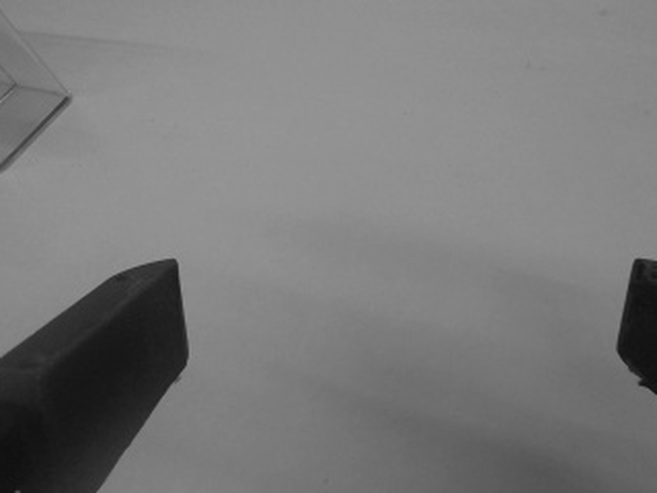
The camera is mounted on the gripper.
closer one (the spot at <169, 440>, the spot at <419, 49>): The spot at <169, 440>
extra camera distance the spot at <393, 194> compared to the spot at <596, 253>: 3 cm
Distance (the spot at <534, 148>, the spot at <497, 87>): 4 cm
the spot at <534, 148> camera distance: 17 cm
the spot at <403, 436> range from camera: 13 cm
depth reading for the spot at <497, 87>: 19 cm
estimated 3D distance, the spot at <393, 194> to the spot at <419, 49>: 9 cm
